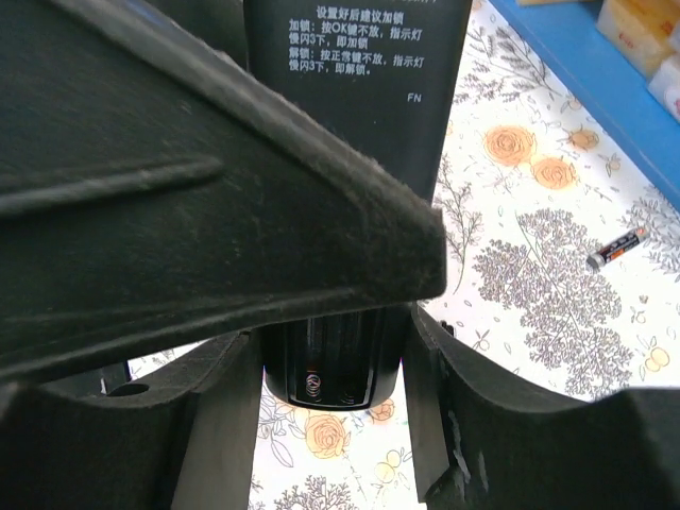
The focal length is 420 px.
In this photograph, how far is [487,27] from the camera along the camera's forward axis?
0.371 metres

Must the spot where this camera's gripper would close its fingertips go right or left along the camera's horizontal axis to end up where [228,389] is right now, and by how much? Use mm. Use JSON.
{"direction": "left", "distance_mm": 22}

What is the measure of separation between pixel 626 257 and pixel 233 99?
12.15 inches

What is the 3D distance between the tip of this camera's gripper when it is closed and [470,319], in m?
0.160

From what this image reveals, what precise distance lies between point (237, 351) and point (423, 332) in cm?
4.9

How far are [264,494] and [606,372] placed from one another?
0.227 metres

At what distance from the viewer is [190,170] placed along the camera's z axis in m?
0.053

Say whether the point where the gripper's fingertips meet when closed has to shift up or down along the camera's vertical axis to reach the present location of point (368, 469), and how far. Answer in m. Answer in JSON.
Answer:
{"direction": "down", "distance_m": 0.110}

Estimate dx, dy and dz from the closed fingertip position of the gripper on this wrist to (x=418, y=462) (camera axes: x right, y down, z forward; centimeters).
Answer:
(2.2, 3.5, -3.9)

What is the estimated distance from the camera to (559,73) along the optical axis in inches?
13.22

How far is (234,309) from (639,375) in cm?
28.3

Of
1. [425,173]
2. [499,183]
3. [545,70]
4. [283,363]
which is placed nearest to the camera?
[425,173]

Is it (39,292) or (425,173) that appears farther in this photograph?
(425,173)

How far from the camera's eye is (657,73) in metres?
0.298

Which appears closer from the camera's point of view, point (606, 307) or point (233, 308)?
point (233, 308)

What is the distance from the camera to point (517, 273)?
0.940 ft

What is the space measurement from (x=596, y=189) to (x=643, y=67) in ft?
0.332

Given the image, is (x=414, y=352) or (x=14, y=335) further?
(x=414, y=352)

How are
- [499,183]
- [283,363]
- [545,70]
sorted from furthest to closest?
[545,70], [499,183], [283,363]

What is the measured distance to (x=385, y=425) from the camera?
0.868ft

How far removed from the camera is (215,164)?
5.3 cm

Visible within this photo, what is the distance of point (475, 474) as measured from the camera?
0.212ft

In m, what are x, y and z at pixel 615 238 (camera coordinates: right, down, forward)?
(0.190, -0.015, 0.285)

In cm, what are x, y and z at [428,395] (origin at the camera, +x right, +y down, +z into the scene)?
(2.0, 3.1, 9.5)

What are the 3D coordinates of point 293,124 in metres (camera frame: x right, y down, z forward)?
(-0.006, -0.017, 0.052)

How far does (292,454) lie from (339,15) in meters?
0.256

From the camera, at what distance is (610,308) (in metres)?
0.269
